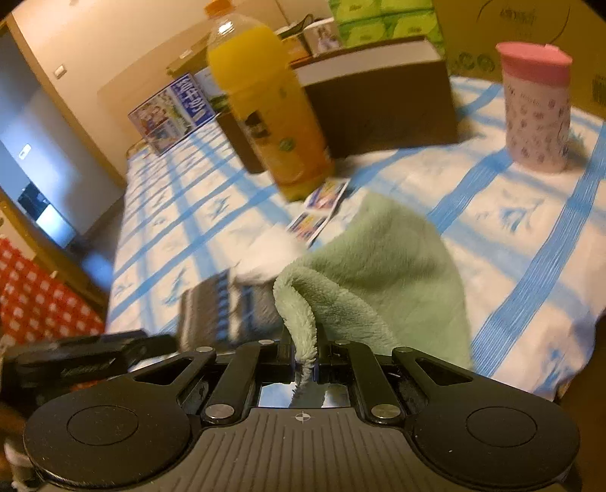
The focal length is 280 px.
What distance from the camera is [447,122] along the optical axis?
0.942 feet

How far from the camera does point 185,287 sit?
340 mm

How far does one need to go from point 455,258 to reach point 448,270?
43mm

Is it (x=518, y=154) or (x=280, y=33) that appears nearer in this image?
(x=518, y=154)

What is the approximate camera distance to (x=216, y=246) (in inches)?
14.53

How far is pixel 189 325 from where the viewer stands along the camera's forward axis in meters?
0.255

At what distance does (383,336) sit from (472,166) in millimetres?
253

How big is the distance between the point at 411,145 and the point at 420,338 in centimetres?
27.6

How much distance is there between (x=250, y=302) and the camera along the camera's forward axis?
0.246 m

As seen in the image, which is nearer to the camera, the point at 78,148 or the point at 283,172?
the point at 283,172

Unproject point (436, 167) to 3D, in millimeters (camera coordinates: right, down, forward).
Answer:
(155, -109, 290)

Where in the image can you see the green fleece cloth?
[383,273]

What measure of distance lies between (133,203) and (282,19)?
5.629ft

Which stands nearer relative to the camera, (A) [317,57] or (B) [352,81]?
(B) [352,81]

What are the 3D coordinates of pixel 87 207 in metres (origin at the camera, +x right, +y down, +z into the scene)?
(-2.290, -0.583, 2.346)

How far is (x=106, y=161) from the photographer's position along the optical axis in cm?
145.9

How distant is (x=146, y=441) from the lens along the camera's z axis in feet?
0.137

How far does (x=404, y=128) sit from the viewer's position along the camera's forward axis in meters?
0.316
